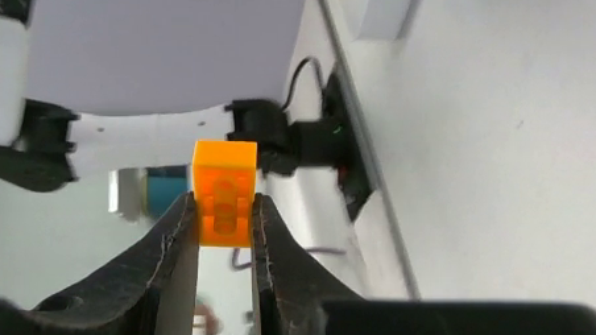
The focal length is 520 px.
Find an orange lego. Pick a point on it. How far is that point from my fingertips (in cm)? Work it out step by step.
Where the fingertips would meet: at (226, 202), depth ≈ 14.9 cm
Orange lego: at (224, 164), depth ≈ 12.9 cm
Ahead = object depth - fingertip depth = 12.9 - 14.9 = -2.0 cm
Right of the fingertips ≈ 0.0 cm
Down from the fingertips ≈ -1.2 cm
Straight-line distance = sqrt(ahead^2 + right^2 + down^2) = sqrt((-2.0)^2 + 0.0^2 + (-1.2)^2) = 2.3 cm
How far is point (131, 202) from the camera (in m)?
1.180
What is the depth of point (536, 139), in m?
0.319
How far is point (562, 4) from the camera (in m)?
0.295
